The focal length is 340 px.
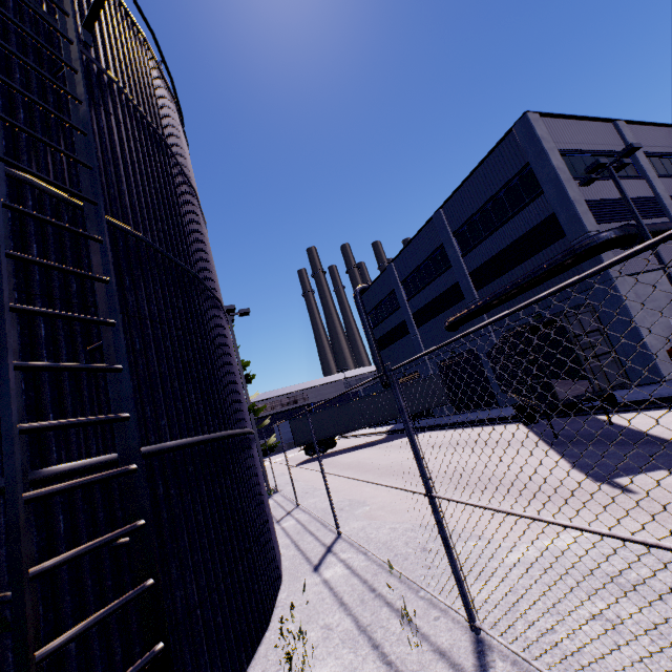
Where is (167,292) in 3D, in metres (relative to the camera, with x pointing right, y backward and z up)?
(-2.66, -5.30, 0.69)

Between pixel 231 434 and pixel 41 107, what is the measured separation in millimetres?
4943

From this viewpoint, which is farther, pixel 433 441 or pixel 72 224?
pixel 433 441

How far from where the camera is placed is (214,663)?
3.79 m

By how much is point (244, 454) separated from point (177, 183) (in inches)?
229

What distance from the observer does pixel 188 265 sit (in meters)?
6.36

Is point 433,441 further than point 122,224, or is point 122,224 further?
point 433,441

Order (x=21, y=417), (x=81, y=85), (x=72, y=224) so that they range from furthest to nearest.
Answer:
(x=81, y=85) > (x=72, y=224) > (x=21, y=417)

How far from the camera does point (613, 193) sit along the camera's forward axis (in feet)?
61.3

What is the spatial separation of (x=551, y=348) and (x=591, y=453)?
636 centimetres

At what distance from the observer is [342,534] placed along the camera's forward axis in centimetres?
815

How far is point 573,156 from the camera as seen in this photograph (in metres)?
18.8

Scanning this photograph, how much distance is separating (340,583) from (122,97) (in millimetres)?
9270

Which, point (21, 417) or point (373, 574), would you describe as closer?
point (21, 417)

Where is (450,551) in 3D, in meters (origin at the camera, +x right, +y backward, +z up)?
(1.34, -3.92, -2.52)

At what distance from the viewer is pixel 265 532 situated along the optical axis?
6.33m

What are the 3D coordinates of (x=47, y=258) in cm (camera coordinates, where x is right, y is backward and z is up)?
(-305, -356, 82)

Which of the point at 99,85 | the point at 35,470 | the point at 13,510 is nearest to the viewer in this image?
the point at 13,510

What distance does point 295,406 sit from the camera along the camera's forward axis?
54531 millimetres

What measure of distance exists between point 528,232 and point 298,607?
21.0m

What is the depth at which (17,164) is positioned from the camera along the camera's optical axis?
3238mm

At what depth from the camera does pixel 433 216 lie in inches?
1025

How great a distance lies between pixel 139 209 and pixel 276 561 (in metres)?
6.80
